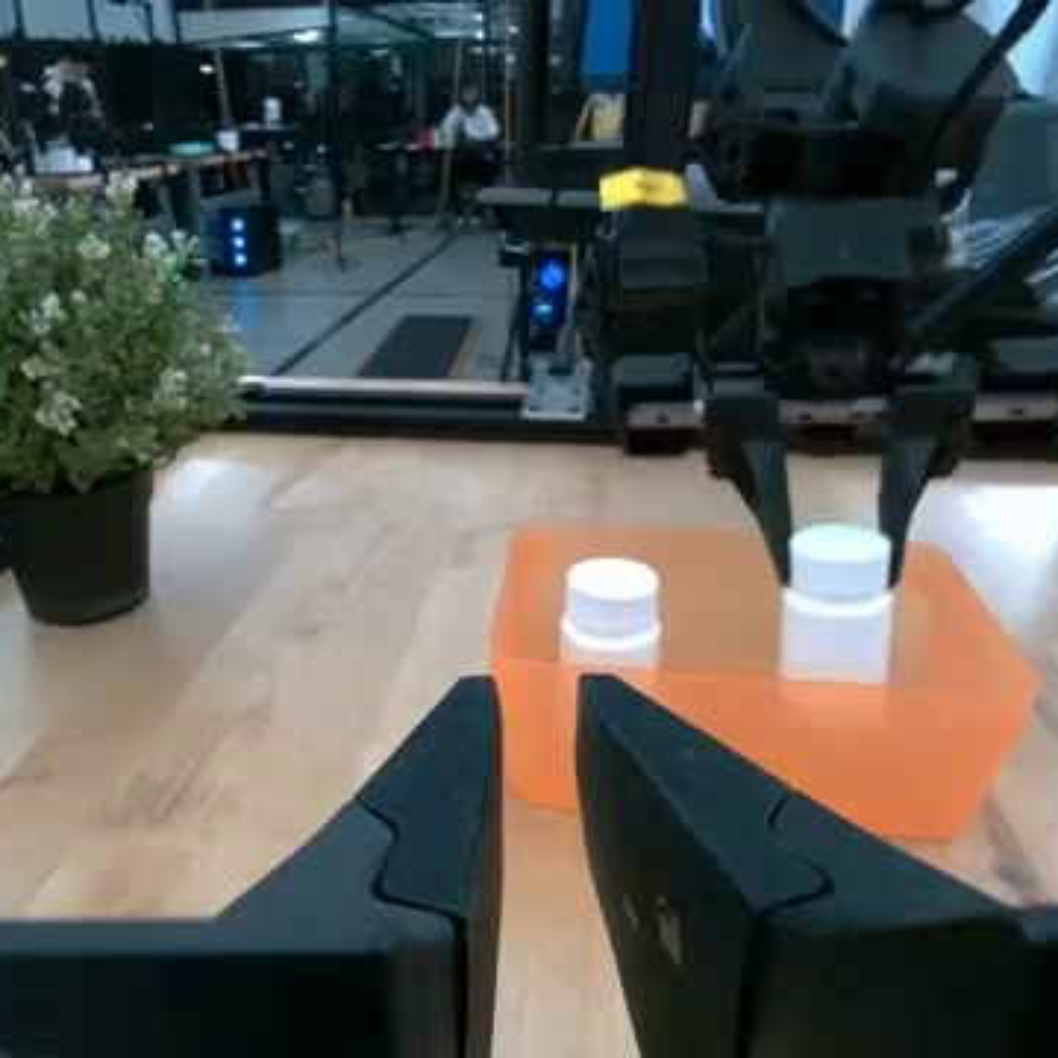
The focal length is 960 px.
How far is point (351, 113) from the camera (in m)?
4.164
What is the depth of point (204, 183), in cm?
417.1
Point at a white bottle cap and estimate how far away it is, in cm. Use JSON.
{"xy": [836, 553], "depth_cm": 34.9}
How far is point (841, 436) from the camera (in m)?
0.406
